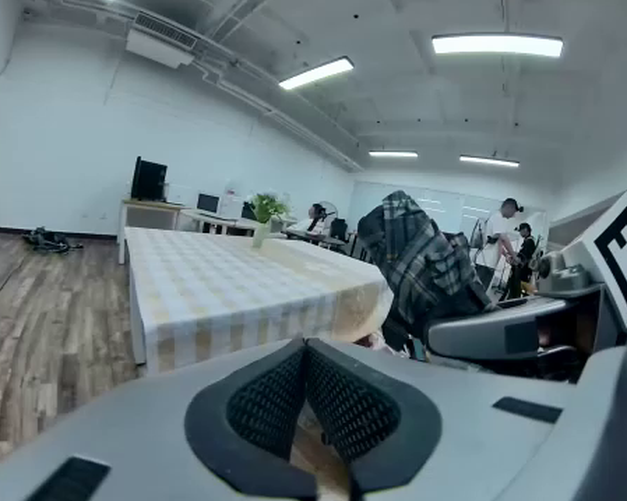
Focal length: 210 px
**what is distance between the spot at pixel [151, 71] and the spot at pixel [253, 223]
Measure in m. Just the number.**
3.31

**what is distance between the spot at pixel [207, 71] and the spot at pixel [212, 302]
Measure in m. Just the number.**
4.07

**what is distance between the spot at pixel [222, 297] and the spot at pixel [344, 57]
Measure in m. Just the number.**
3.03

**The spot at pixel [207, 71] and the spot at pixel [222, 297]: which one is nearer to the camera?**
spot at pixel [222, 297]

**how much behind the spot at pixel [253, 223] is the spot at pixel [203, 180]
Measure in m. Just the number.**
1.22

